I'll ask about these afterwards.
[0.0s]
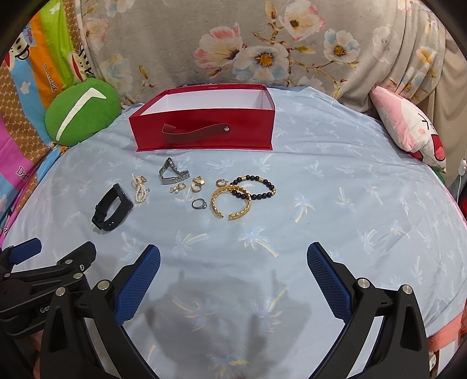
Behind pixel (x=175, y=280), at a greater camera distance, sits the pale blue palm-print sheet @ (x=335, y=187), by 0.11 metres.
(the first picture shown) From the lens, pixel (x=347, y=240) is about 0.22 metres away.
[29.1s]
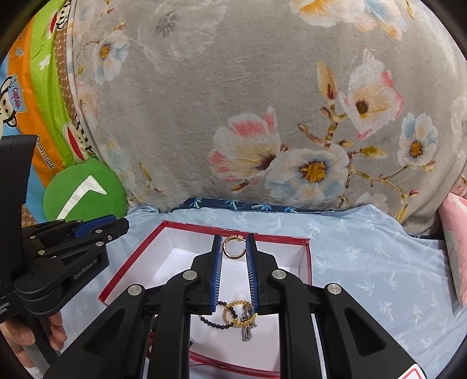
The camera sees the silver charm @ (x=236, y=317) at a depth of 0.27 metres.
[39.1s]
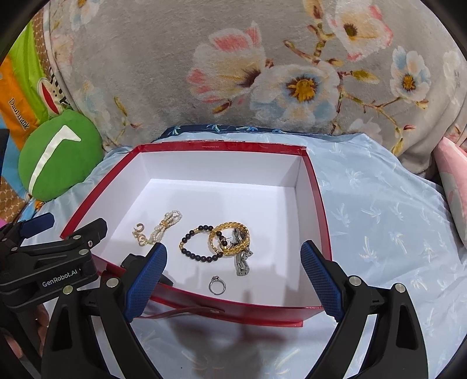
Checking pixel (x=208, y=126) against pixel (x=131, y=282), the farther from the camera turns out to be pixel (x=208, y=126).
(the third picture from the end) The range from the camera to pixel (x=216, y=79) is 0.61 metres.
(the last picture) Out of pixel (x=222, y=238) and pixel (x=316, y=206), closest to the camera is pixel (x=316, y=206).
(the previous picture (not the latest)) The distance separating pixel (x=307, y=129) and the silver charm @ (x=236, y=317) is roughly 0.40 metres.
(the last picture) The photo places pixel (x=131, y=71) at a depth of 0.31 metres.
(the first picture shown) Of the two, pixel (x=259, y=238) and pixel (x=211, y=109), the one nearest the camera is pixel (x=259, y=238).
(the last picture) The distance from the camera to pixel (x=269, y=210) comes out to 0.30 metres.
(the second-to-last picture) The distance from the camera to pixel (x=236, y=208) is 0.48 metres.
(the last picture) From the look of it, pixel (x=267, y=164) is 0.31 metres from the camera.
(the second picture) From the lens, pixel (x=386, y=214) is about 0.39 metres away.
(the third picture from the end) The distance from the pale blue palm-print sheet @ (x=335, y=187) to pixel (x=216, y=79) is 0.60 metres.
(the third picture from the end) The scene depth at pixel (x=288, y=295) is 0.18 metres.
